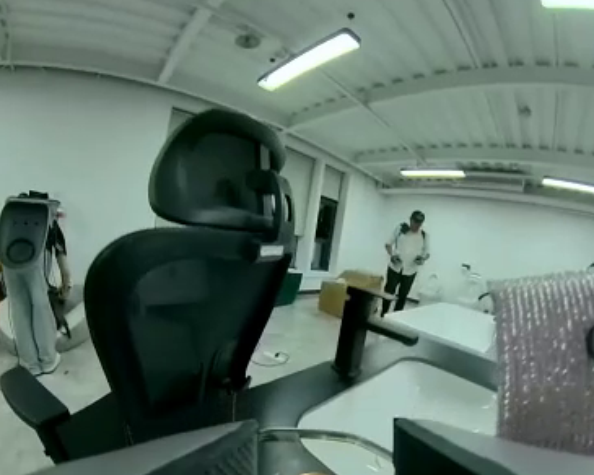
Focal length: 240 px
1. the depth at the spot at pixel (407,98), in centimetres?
248.4
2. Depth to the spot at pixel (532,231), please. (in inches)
125.9
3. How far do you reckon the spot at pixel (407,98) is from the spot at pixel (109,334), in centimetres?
312.3
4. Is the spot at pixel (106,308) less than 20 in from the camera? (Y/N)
Y.
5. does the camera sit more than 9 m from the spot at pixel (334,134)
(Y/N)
N.
